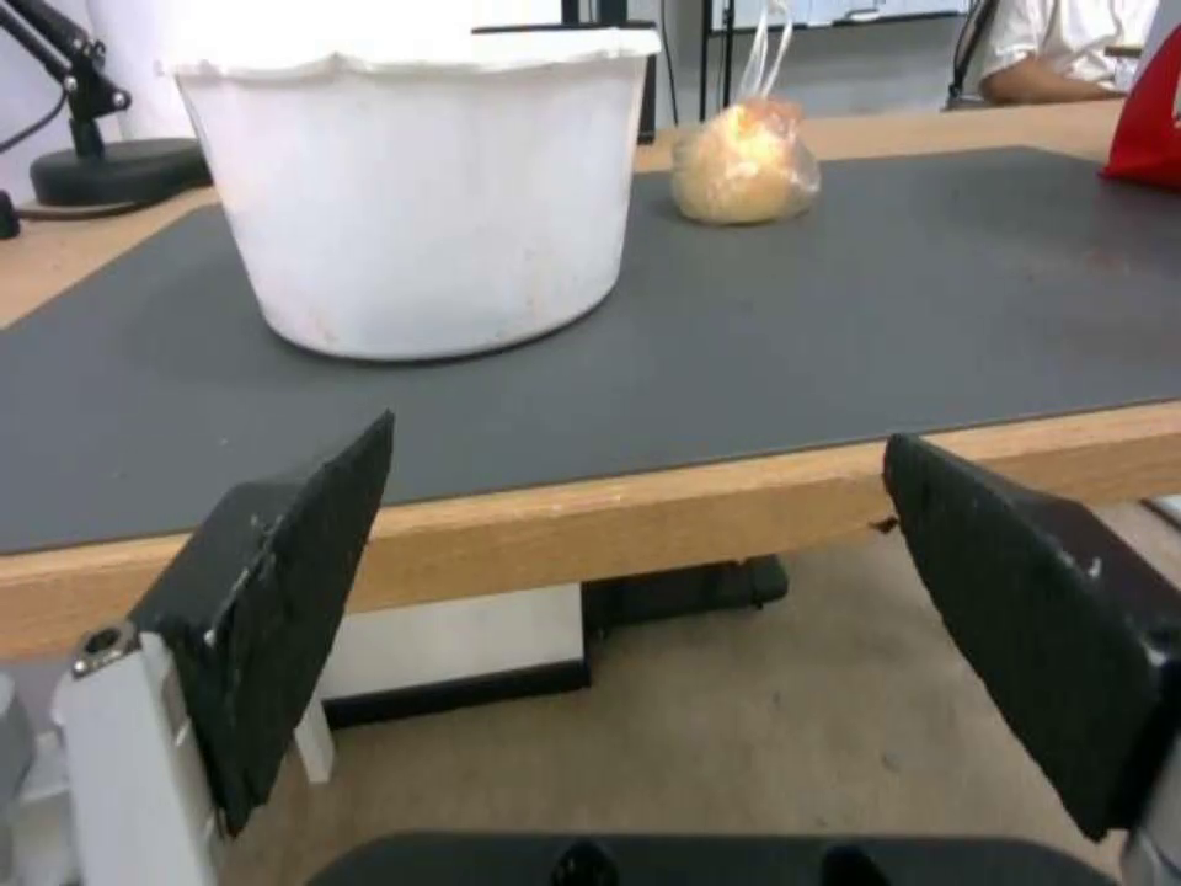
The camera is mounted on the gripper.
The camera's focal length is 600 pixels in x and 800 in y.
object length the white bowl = 18.6 centimeters
